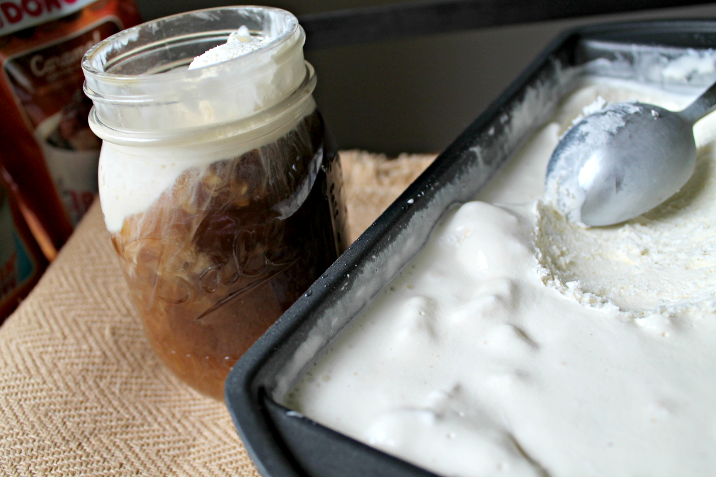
From end to end, how long is the iced coffee float at column 215, row 178 in millimeters? Roughly is fine. Return JSON. -> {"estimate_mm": 126}
I'd like the real length of the jar neck at column 196, row 95, please. In millimeters, please. Roughly is fine. Return JSON. -> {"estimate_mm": 68}
In this image, is the iced coffee float at column 215, row 178 narrower than 56 mm? Return JSON. -> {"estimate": false}
